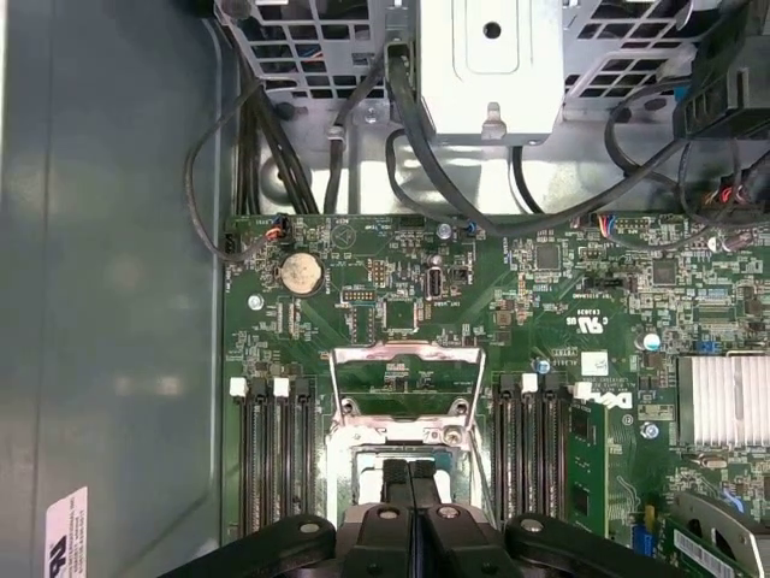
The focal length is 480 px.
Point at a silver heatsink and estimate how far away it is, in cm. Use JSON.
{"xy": [723, 390], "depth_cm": 22.1}
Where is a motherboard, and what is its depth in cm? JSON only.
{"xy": [575, 378], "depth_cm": 23.5}
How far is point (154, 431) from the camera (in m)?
0.175
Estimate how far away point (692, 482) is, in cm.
23.0
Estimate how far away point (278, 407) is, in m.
0.232
